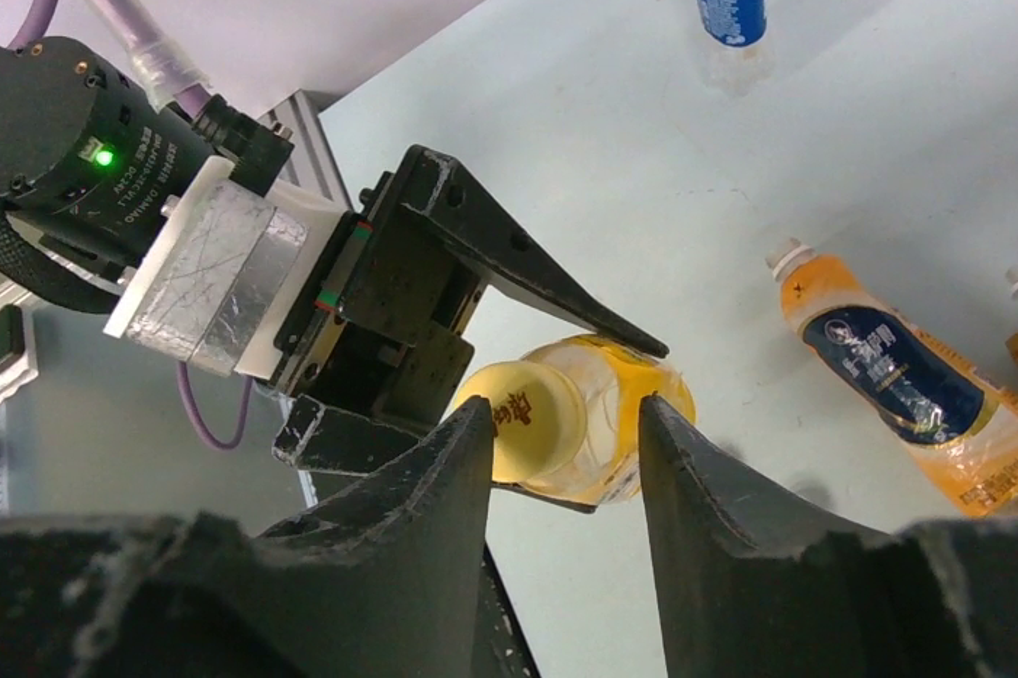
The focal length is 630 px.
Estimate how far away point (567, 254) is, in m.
0.534
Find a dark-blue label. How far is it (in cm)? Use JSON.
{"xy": [927, 401], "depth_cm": 36.1}
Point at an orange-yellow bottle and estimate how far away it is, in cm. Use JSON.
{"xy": [983, 444], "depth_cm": 34.3}
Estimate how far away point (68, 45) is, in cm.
18.7
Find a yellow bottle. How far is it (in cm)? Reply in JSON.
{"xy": [564, 394], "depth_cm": 16.2}
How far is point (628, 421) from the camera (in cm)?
19.3
